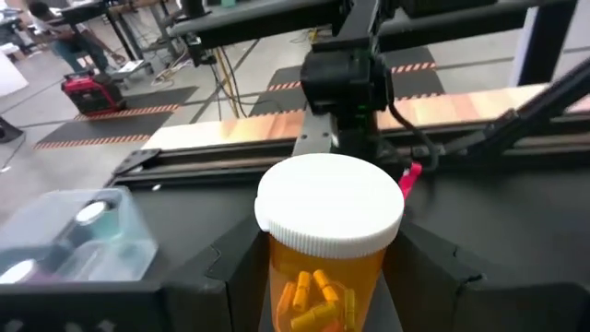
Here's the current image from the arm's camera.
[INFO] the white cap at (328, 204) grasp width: 1.6 in
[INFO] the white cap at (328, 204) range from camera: 3.4 in
